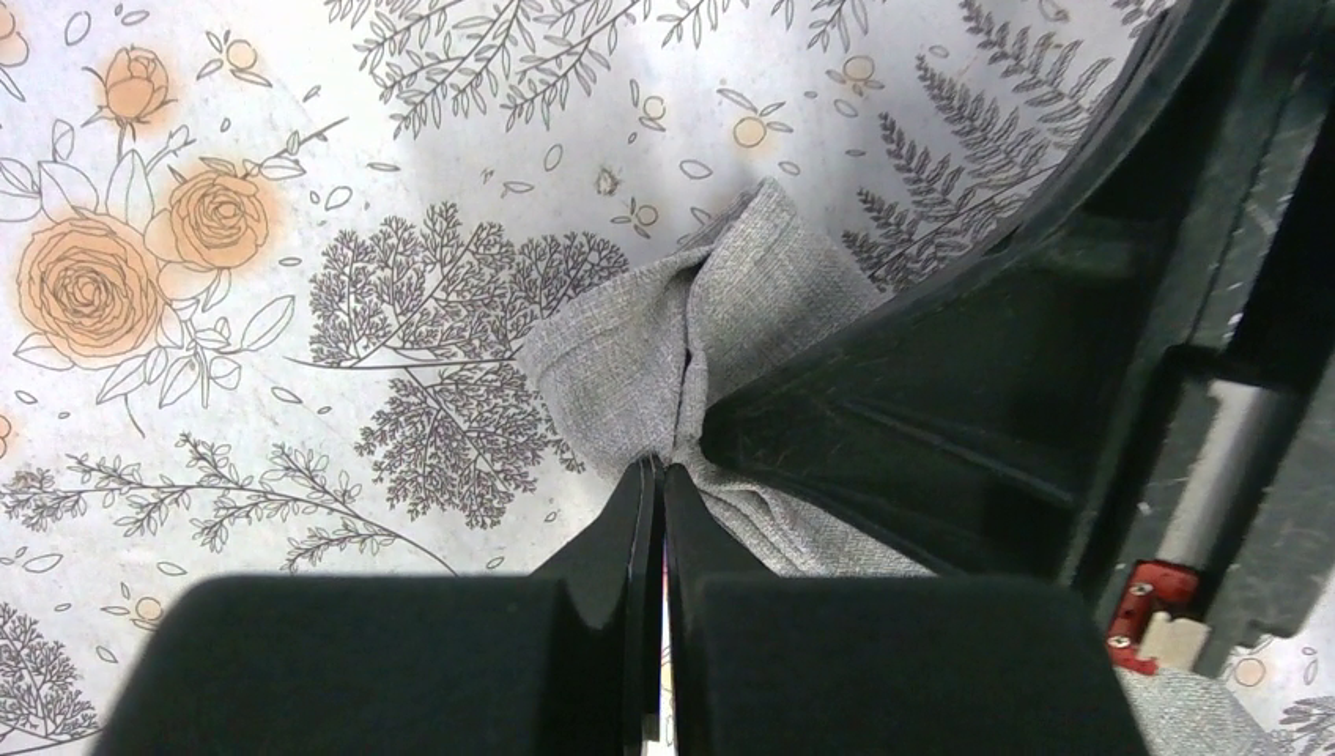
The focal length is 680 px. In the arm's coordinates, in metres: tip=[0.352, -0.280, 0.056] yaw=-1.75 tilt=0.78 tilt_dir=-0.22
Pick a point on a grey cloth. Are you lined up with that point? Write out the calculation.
Grey cloth: at (688, 326)
Going straight down, the gripper lands at: (656, 437)
Offset right in the picture ≈ 0.007 m
Offset up in the picture ≈ 0.032 m
Picture right, in the arm's axes = (cos(yaw), sin(yaw)) = (cos(-1.75), sin(-1.75)) = (-0.178, -0.984)
Picture up, in the arm's axes = (-sin(yaw), cos(yaw)) = (0.984, -0.178)
Move = offset right × picture right + offset up × picture up = 0.007 × (-0.178, -0.984) + 0.032 × (0.984, -0.178) = (0.030, -0.013) m
Target = tip + move = (0.352, -0.280) + (0.030, -0.013) = (0.382, -0.293) m
Distance to move = √(0.030² + (-0.013)²) = 0.033 m
Lined up (within 0.02 m)? 0.033 ≥ 0.02, so no
